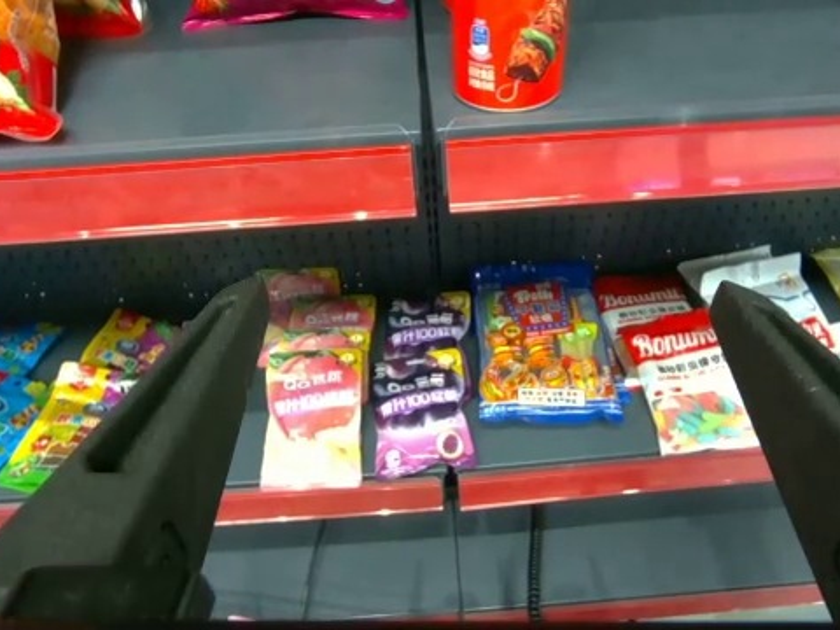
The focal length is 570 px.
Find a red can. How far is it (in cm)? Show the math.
Location: (508, 49)
Opposite edges: (454, 56), (564, 56)
Size in the image = 564 - 454 = 110 px
Real size ~ 6.1 cm
Depth = focal length * real size / size in the image = 570 * 6.1 / 110 = 31.6 cm
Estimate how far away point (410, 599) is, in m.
0.915
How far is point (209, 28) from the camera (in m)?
0.428
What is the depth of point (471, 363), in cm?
70.2
